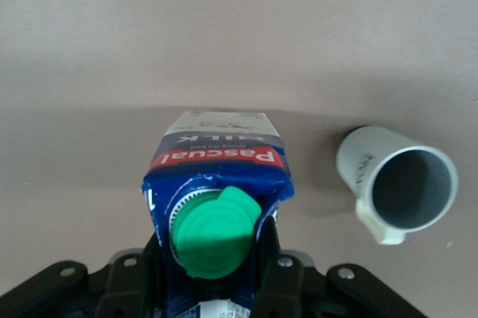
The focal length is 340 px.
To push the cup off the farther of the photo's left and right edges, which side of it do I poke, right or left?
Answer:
right
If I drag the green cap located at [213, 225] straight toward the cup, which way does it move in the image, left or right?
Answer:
right
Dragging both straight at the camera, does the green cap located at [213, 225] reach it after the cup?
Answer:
no
